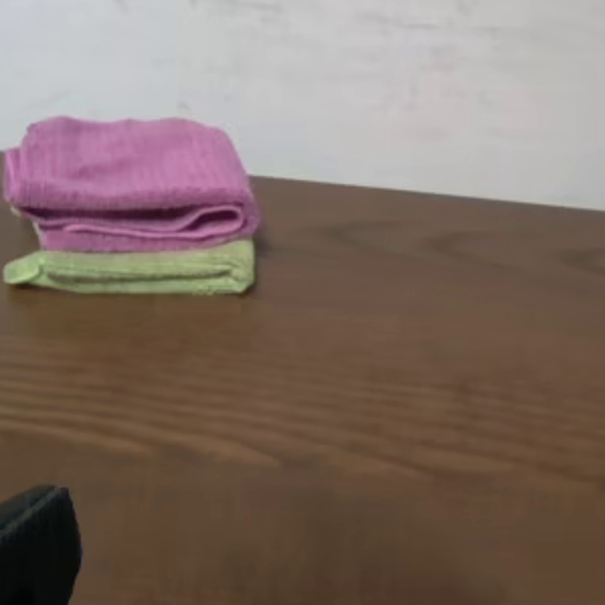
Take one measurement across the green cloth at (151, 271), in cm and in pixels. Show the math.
Actual size ≈ 15.7 cm
Edge pixels: (5, 279), (253, 266)
Apparent size = √((253 − 5)² + (279 − 266)²) = 248 px
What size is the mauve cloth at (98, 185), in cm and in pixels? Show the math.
Actual size ≈ 14.6 cm
Edge pixels: (5, 185), (247, 185)
Apparent size = 247 − 5 = 242 px
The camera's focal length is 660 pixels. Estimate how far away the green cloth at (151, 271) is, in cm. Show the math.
Distance from the camera = focal length × actual size ÷ apparent size = 660 × 15.7 ÷ 248 = 41.8 cm
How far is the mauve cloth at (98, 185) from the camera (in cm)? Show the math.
Distance from the camera = focal length × actual size ÷ apparent size = 660 × 14.6 ÷ 242 = 39.8 cm
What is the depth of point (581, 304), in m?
0.478
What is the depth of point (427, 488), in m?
0.320
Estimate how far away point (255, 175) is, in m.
0.630
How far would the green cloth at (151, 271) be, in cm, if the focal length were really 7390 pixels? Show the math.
Distance from the camera = focal length × actual size ÷ apparent size = 7390 × 15.7 ÷ 248 = 467.8 cm
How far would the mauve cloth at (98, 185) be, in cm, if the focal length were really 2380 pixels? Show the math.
Distance from the camera = focal length × actual size ÷ apparent size = 2380 × 14.6 ÷ 242 = 143.6 cm
